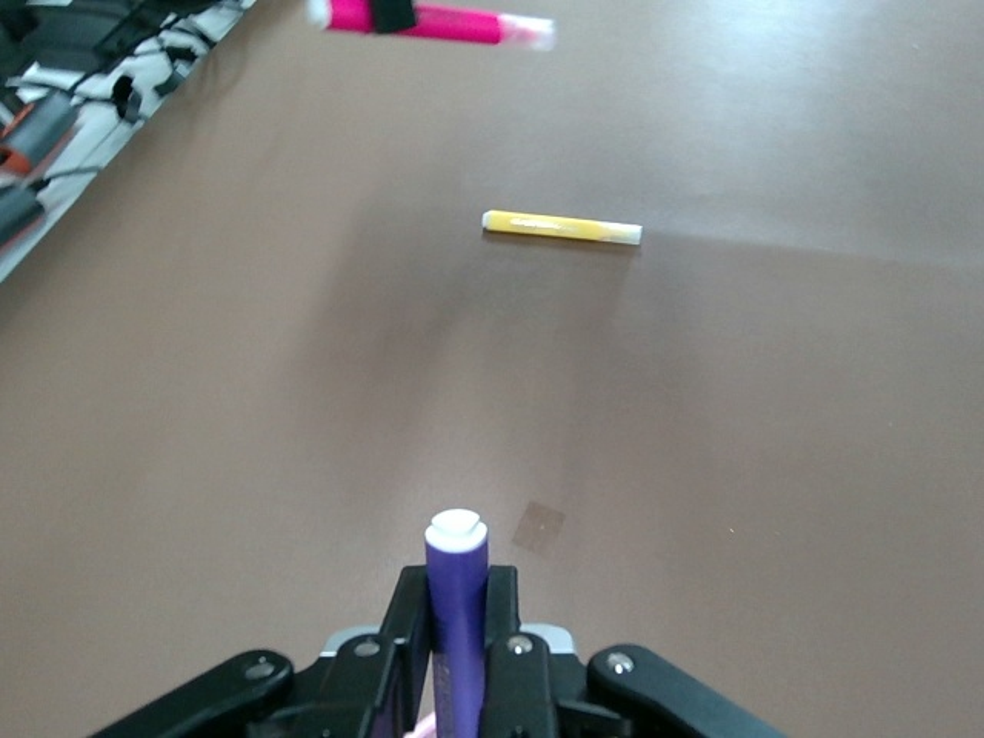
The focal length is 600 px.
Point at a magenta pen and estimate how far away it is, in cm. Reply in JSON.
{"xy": [449, 23], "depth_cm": 34.9}
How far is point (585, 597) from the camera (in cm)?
33.4
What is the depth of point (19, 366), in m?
0.430
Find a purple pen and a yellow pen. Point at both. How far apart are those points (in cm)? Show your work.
Purple pen: at (455, 537), depth ≈ 14.0 cm
Yellow pen: at (500, 222), depth ≈ 50.6 cm
Gap across the image ≈ 16.9 cm
Depth gap = 50.6 - 14.0 = 36.6 cm
Distance = √(gap across the image² + depth gap²) = √(16.9² + 36.6²) = 40.3 cm
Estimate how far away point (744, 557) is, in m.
0.348
